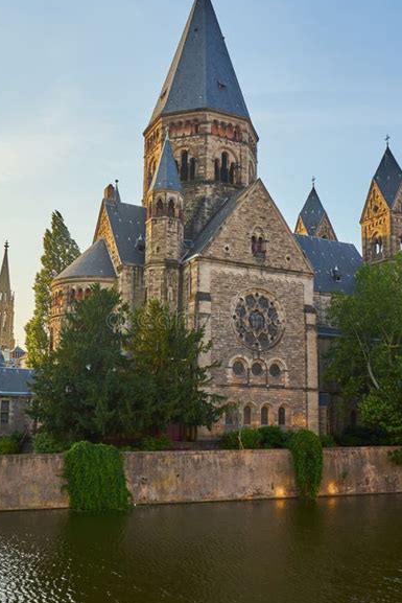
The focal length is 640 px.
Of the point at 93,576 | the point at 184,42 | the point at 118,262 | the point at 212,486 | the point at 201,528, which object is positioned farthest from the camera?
the point at 184,42

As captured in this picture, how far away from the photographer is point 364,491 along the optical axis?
118 feet

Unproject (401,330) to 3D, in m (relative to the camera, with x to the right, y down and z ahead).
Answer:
(12.77, 1.86, 41.10)

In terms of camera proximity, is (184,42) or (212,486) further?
(184,42)

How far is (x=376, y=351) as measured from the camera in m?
41.3

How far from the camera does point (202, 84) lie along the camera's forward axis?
52.3 m

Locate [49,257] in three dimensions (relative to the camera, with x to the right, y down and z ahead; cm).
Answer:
(-1480, -429, 6307)

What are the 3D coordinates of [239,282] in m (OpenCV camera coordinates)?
(2.58, -1.25, 43.09)

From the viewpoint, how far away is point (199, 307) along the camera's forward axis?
40780mm

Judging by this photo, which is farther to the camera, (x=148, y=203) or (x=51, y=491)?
(x=148, y=203)

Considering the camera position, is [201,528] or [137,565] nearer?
[137,565]

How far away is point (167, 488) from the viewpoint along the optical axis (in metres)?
31.0

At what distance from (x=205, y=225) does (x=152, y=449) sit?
68.3 ft

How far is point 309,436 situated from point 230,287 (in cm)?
1227

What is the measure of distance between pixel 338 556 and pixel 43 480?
14028 mm

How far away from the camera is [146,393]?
31.5 m

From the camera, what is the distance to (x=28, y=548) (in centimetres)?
2095

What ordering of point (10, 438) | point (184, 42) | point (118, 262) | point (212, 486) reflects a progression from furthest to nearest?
1. point (184, 42)
2. point (118, 262)
3. point (10, 438)
4. point (212, 486)

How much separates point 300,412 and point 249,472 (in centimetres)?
1081

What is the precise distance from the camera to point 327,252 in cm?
6030

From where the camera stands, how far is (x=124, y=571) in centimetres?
1854

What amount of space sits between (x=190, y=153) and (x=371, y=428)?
24.9 m

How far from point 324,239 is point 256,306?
69.3 feet
